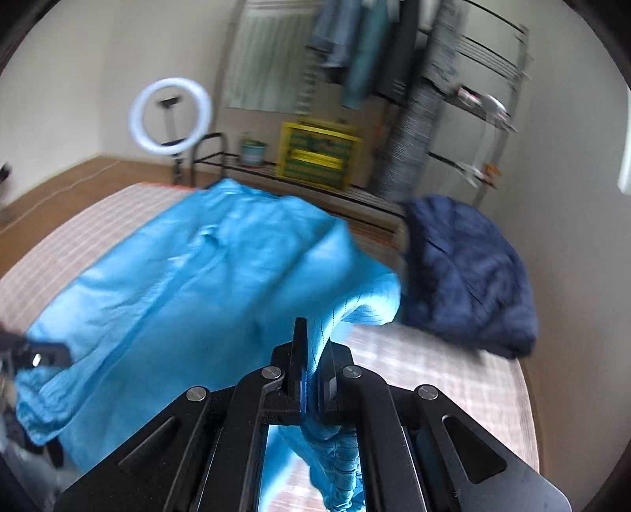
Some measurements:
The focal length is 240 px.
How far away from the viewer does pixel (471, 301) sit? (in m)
0.30 m or so.
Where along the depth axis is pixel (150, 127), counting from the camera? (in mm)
The depth is 1567 mm.
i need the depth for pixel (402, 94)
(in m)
0.65 m from the camera.
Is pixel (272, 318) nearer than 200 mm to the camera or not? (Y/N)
N
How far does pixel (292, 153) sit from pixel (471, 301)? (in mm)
Roughly 956 mm in a straight line.
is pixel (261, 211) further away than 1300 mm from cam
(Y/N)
N
